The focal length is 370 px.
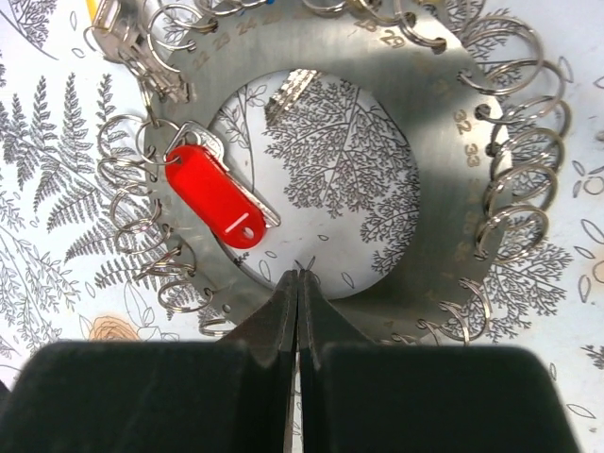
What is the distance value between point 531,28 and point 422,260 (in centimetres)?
7.8

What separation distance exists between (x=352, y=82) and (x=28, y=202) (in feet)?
0.583

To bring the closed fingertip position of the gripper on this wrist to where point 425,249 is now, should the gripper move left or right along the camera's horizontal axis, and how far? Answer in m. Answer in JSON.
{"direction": "right", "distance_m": 0.046}

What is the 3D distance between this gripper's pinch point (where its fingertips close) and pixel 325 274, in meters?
0.011

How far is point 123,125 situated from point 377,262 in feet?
0.403

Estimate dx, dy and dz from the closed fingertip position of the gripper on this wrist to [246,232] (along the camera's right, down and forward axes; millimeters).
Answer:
(-21, -18, 4)

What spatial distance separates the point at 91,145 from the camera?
0.169 metres

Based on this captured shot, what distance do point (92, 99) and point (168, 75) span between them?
0.137 ft

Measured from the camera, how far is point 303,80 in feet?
0.429

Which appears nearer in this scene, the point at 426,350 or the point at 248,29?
the point at 426,350

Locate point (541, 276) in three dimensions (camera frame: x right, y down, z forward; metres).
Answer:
(0.081, 0.016, 0.124)

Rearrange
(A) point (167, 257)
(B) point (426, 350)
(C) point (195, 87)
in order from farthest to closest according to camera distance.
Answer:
(A) point (167, 257) → (C) point (195, 87) → (B) point (426, 350)

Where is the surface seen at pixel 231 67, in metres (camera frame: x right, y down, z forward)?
(-0.026, -0.061, 0.137)

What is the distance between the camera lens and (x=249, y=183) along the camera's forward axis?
149mm

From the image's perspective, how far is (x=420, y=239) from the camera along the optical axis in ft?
0.435

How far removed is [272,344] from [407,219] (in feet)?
0.252

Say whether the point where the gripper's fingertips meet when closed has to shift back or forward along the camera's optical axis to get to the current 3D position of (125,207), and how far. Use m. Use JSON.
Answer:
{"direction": "forward", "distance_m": 0.023}

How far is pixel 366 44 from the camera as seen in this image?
121 mm

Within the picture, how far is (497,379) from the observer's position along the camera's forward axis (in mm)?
31

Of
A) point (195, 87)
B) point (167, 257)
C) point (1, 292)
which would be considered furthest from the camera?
point (1, 292)

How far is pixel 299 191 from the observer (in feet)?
0.468

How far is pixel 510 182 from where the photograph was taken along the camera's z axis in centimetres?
11.9

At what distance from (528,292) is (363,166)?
0.072 m

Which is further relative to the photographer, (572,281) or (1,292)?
(1,292)

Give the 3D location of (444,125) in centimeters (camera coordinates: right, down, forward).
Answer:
(4.6, -3.4, 12.0)

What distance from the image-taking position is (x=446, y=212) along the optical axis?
0.128 meters

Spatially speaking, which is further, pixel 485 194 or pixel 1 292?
pixel 1 292
